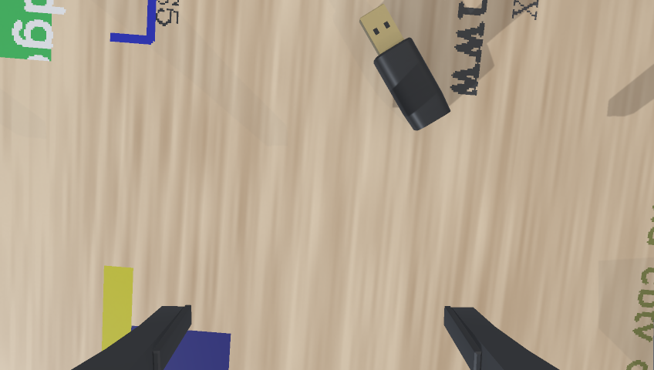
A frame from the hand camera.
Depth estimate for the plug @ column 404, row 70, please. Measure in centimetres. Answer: 14.1 cm
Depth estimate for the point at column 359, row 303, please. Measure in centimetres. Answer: 16.3 cm
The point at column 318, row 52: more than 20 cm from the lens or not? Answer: No
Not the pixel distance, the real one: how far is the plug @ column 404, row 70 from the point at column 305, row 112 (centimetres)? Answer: 3.4 cm
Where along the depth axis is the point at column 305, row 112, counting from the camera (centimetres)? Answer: 15.6 cm
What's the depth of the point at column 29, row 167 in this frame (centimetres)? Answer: 15.9 cm
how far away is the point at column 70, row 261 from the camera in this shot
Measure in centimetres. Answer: 16.2 cm
